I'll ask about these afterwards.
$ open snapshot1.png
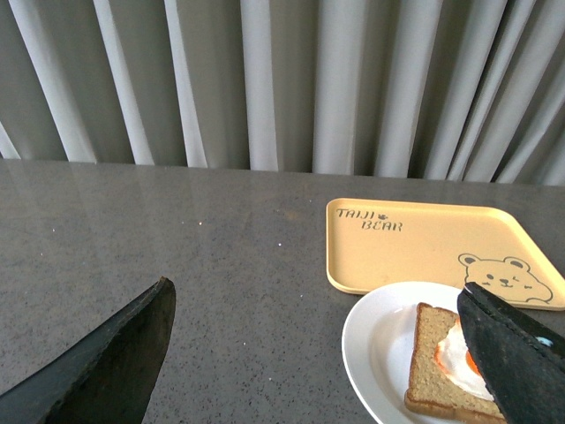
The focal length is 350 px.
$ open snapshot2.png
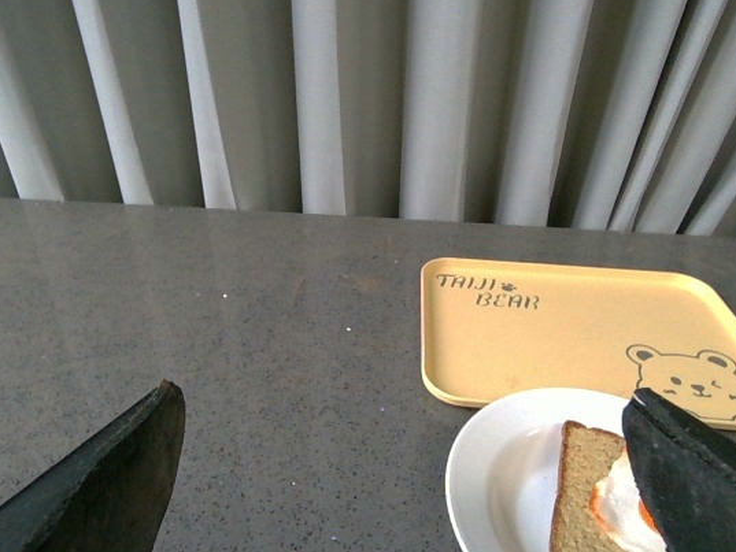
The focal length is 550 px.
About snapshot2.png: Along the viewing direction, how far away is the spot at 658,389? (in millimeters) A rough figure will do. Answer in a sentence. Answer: Its depth is about 458 millimetres.
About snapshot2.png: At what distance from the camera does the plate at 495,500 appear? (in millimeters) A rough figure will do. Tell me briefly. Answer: Depth: 347 millimetres.
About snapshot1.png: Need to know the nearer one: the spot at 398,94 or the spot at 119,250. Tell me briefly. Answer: The spot at 119,250, it seems.
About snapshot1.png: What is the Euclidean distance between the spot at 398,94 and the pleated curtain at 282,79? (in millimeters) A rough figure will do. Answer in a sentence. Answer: It's about 206 millimetres.
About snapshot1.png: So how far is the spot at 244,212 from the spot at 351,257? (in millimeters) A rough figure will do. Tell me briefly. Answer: Just about 203 millimetres.
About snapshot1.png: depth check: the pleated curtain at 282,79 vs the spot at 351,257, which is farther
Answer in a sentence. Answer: My answer is the pleated curtain at 282,79.
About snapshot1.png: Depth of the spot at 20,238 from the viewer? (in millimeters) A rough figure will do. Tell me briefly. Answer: 534 millimetres or so.
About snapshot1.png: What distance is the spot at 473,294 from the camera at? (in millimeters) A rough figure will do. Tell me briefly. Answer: Around 94 millimetres.
